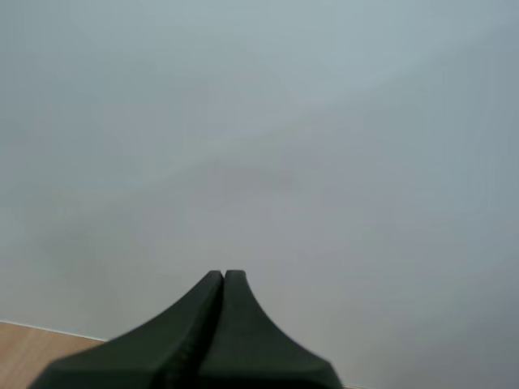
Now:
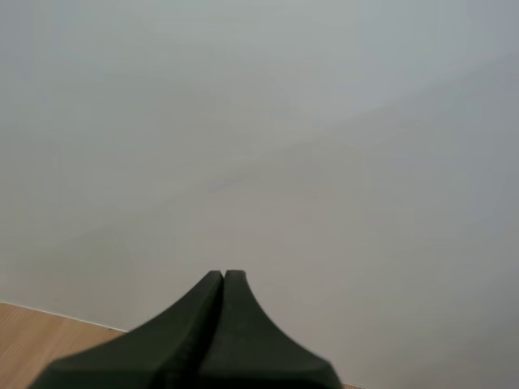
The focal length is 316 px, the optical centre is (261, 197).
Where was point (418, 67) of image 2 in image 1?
[401, 49]
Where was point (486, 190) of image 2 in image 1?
[473, 181]
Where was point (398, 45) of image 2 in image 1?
[380, 24]
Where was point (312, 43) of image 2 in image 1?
[286, 22]
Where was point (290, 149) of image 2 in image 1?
[266, 140]
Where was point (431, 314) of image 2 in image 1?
[418, 312]
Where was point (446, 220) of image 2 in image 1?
[433, 213]
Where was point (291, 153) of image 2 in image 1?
[267, 145]
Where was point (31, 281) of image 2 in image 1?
out of view
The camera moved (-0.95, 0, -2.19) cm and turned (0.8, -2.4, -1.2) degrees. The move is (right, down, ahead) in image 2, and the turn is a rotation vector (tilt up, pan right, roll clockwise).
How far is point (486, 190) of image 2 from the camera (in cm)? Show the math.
Match in image 1: (473, 181)
Lens distortion: small
Without the rotation = (473, 181) rotated by (-0.8, 2.4, 1.2) degrees = (493, 190)
Parallax in x = 493 − 486 = 7 px, too small to triangulate
Depth by eye ≈ 27.1 cm
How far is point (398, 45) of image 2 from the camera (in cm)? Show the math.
Match in image 1: (380, 24)
Lens distortion: small
Without the rotation = (380, 24) rotated by (-0.8, 2.4, 1.2) degrees = (398, 29)
Parallax in y = 29 − 45 = -16 px
Pixels from centre = 29 − 197 = -168 px
Depth = (focal length × move down − pixels from centre × move ahead) / parallax = (316 × 0 − (-168) × (-2.19)) / (-16) = (0 − 367.92) / (-16) = -367.92 / (-16) = 23.0 cm
